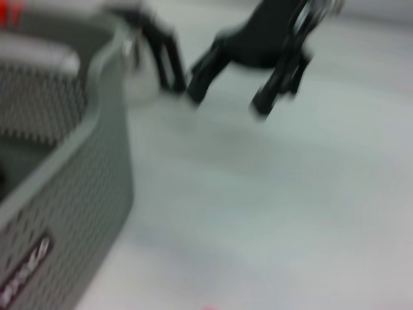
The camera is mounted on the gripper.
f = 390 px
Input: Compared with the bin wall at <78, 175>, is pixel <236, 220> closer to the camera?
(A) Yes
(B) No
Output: (B)
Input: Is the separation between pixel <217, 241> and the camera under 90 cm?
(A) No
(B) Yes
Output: (B)
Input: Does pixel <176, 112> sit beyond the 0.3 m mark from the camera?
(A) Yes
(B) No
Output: (A)
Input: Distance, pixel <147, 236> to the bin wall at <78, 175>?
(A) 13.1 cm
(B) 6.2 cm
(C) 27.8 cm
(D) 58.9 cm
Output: (A)
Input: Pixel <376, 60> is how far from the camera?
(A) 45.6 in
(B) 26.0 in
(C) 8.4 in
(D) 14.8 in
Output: (B)
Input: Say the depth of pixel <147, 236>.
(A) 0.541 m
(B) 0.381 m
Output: (B)
